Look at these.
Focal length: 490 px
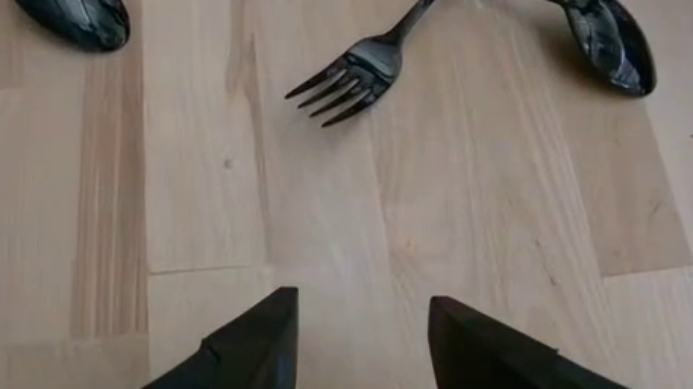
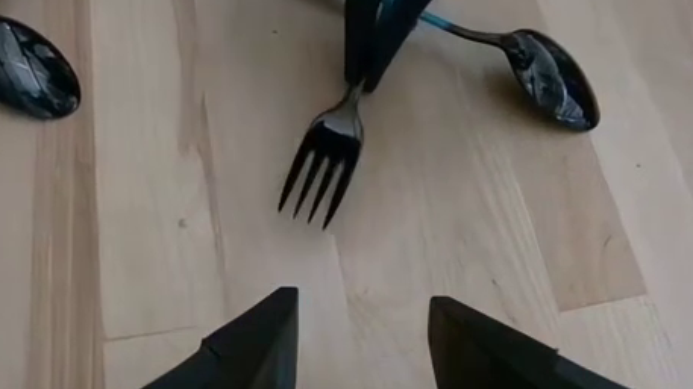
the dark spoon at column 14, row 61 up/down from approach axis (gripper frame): Up by 4.6 cm.
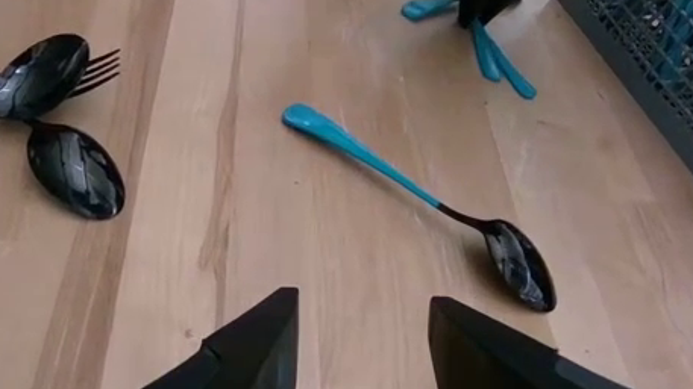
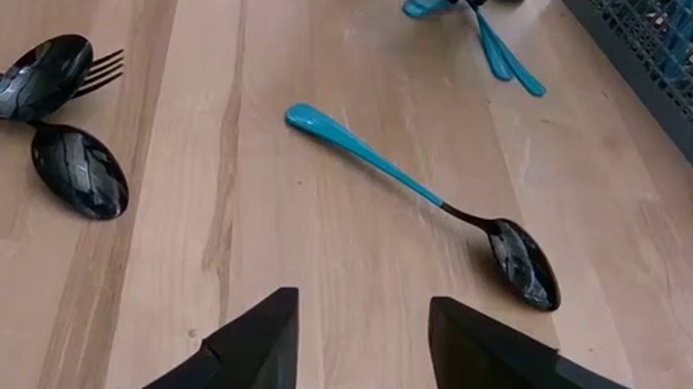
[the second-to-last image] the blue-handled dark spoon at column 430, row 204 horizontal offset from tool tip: Right by 5.4 cm.
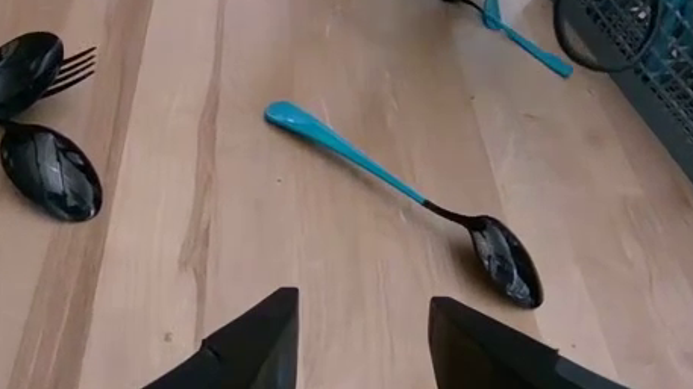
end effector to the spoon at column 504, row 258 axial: 15.8 cm.
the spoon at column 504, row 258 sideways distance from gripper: Right by 9.3 cm.
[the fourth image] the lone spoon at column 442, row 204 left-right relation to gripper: Right.
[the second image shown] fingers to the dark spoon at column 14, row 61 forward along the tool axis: 11.0 cm.
